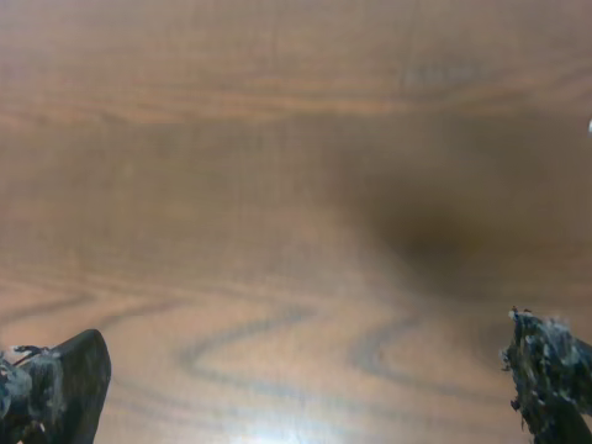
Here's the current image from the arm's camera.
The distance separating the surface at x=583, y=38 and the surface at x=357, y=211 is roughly 10.4 inches.
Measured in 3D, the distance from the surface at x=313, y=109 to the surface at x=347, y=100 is 1.3 inches.
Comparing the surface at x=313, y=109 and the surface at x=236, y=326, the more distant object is the surface at x=313, y=109.
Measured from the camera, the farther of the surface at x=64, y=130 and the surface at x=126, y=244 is the surface at x=64, y=130.
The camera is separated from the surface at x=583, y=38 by 14.2 inches.
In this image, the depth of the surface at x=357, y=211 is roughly 13.4 inches.
